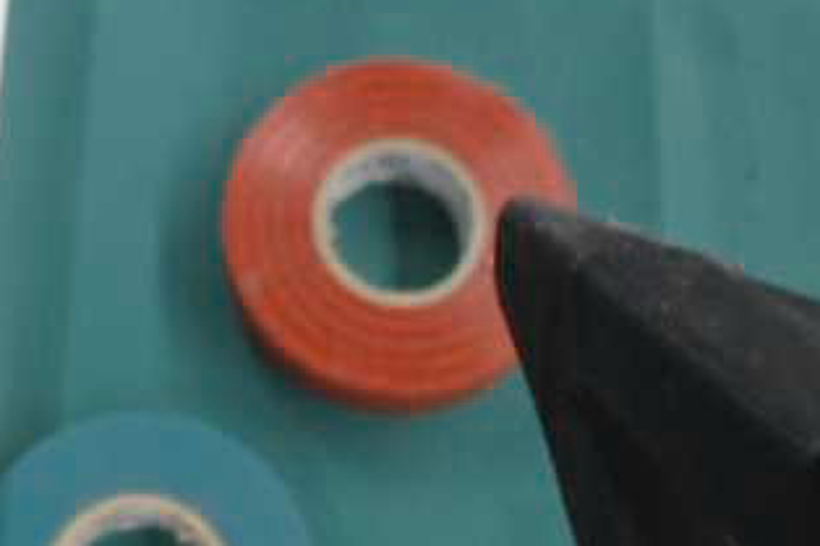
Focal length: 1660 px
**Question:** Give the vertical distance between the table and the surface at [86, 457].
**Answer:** Its height is 2.0 centimeters.

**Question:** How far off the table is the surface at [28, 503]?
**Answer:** Its height is 2.0 centimeters.

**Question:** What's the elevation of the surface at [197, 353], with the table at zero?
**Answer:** It's 0.0 centimeters up.

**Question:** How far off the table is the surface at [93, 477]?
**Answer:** Its height is 2.0 centimeters.

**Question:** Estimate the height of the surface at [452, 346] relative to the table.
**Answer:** Its height is 2.0 centimeters.

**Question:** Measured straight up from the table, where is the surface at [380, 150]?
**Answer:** It's 1.8 centimeters up.

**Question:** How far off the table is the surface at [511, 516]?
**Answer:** It's 0.0 centimeters up.

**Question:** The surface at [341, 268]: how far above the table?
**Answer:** It's 1.9 centimeters up.

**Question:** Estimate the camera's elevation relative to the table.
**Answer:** The camera is at 34.5 centimeters.

